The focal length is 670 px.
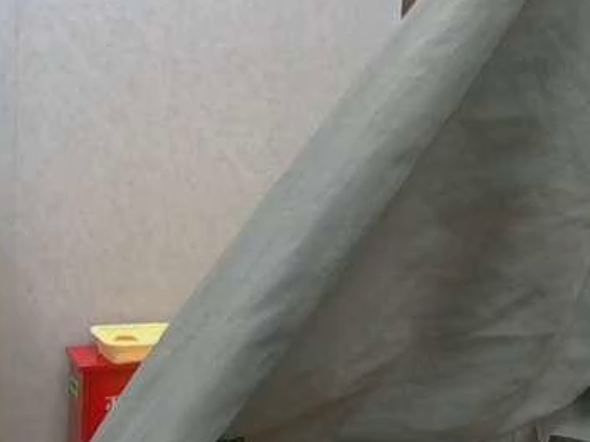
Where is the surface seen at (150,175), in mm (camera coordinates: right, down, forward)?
(-354, -108, 1718)

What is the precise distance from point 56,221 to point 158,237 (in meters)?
0.248

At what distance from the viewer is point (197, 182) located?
1780 mm

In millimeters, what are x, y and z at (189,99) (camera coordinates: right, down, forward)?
(-260, -299, 1747)

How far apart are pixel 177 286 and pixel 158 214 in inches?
7.57

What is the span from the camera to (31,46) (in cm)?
157.1

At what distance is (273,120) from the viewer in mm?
1855

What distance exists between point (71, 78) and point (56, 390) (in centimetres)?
70.9

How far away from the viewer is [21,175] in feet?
5.138

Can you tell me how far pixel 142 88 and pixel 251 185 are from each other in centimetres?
37.0

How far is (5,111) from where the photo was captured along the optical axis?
61.02 inches

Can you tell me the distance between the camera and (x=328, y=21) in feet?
6.362

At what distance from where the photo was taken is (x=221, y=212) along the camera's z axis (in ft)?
5.951

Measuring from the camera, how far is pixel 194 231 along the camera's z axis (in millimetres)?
1772

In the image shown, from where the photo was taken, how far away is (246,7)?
1.783 m

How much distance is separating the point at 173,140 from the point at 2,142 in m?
0.386

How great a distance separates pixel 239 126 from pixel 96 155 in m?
0.375

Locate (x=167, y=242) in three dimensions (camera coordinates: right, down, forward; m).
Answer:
(-0.323, 0.060, 1.746)
